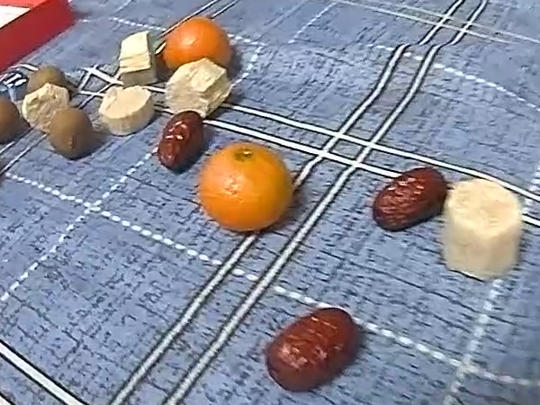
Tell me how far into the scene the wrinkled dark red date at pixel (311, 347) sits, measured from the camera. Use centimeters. About 15.1cm.
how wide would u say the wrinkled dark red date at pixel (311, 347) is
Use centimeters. About 1.9cm.
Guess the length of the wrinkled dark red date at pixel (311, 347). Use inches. About 1.1in.
